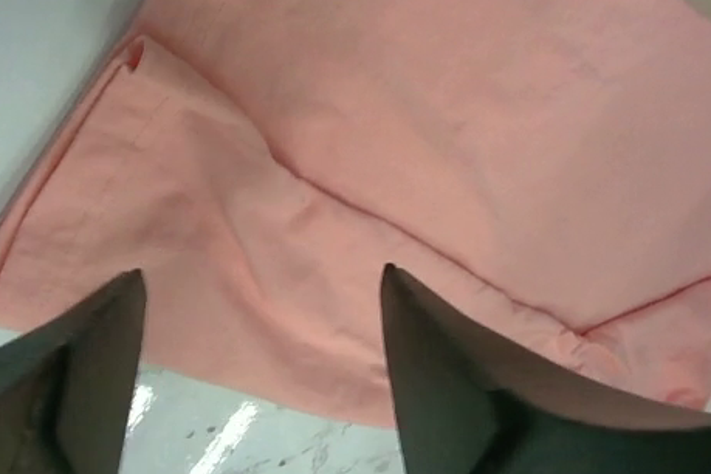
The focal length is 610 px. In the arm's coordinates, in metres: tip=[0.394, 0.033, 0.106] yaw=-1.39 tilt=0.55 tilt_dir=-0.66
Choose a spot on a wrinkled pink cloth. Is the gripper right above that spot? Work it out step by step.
Wrinkled pink cloth: pixel (363, 78)
Where the gripper would land: (158, 145)
Error right in the image ≈ 0.086 m
Error up in the image ≈ 0.013 m
Image right, in the arm's axes = (cos(yaw), sin(yaw)) = (cos(-1.39), sin(-1.39)) = (0.180, -0.984)
Image up, in the arm's axes = (-sin(yaw), cos(yaw)) = (0.984, 0.180)
Move = error right · image right + error up · image up = 0.086 · (0.180, -0.984) + 0.013 · (0.984, 0.180) = (0.028, -0.082) m
Target = tip + move = (0.394, 0.033) + (0.028, -0.082) = (0.422, -0.049) m
Distance to move = √(0.028² + (-0.082)²) = 0.087 m
Lined up (within 0.02 m)? 0.087 ≥ 0.02, so no
